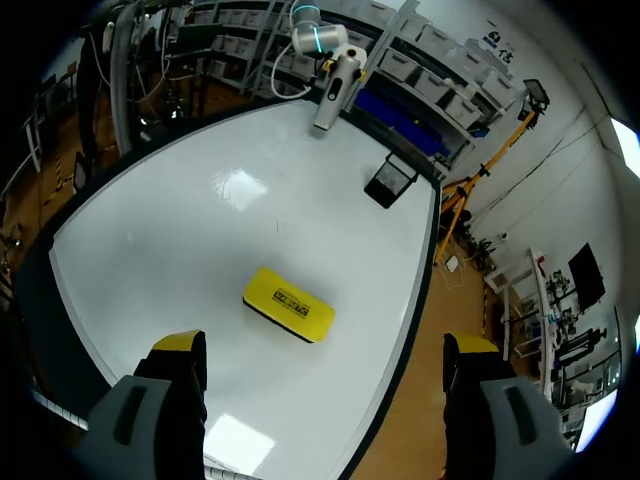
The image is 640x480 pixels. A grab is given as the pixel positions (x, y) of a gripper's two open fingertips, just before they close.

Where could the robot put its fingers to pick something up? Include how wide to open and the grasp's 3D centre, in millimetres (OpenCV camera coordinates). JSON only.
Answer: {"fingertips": [[274, 336], [301, 286]], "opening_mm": 78, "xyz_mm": [-46, 83, 254]}

